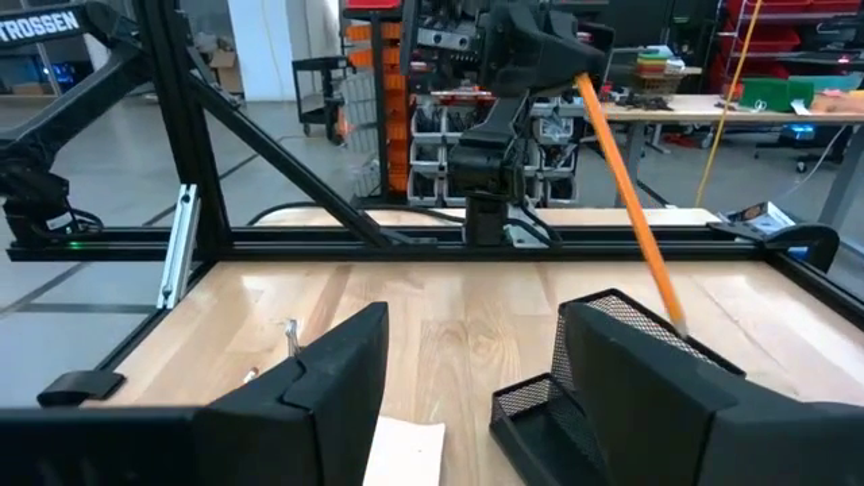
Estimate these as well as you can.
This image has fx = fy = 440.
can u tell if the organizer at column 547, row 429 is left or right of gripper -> right
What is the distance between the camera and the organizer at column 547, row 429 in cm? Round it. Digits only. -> 32
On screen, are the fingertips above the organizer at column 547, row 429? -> yes
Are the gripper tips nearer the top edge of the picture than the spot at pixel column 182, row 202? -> no
